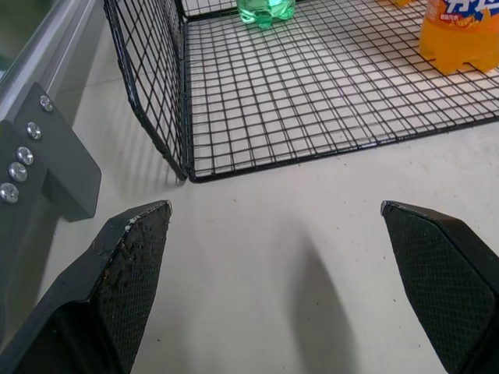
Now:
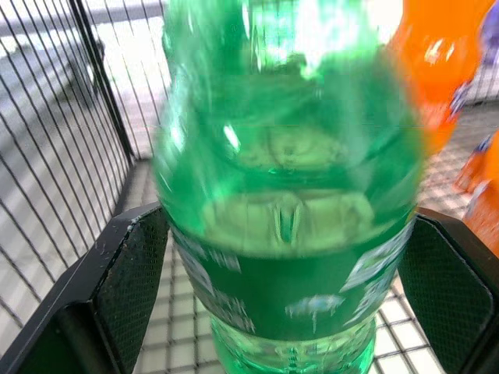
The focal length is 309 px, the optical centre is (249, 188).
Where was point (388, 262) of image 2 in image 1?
out of view
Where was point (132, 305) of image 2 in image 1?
on the gripper
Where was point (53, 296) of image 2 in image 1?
on the gripper
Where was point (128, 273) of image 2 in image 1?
on the gripper
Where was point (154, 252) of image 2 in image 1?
on the gripper
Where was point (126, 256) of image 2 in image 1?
on the gripper
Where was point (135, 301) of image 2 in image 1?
on the gripper
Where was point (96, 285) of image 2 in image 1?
on the gripper
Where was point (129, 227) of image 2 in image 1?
on the gripper
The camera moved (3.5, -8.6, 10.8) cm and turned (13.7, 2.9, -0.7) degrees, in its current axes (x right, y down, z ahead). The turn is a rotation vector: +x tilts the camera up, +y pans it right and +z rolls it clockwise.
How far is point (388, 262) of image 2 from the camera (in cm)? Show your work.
In image 1: out of view, so can't triangulate
Estimated depth ≈ 6.7 cm
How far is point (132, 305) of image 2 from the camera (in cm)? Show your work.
In image 1: it moves with the camera, so can't triangulate
Estimated depth ≈ 7.0 cm
